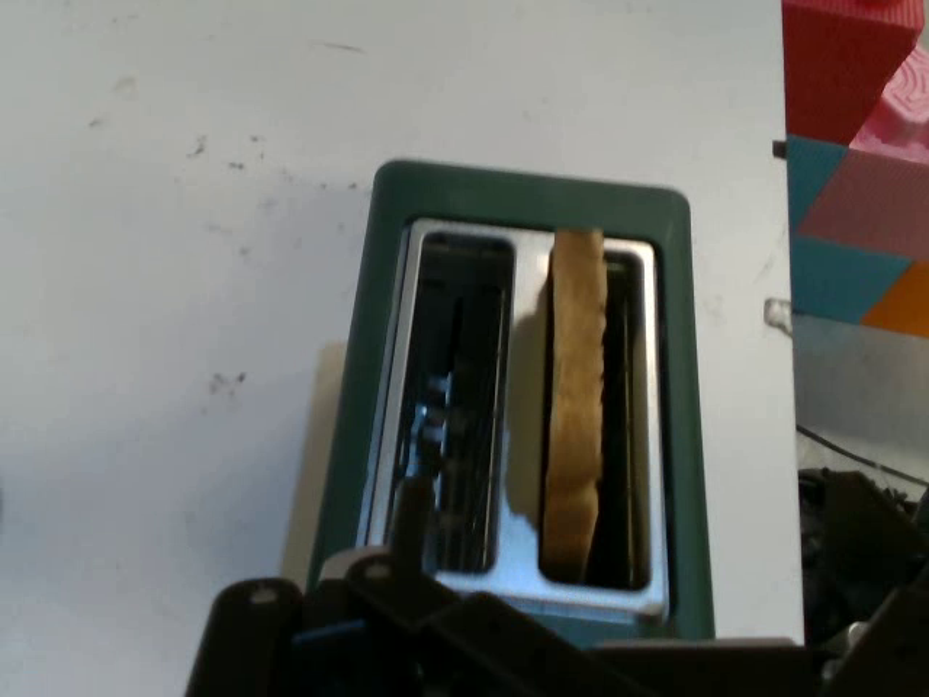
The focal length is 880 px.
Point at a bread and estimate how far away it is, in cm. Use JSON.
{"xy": [578, 267], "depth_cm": 26.5}
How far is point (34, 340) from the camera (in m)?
0.469
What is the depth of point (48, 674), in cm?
38.8
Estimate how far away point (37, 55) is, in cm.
57.4
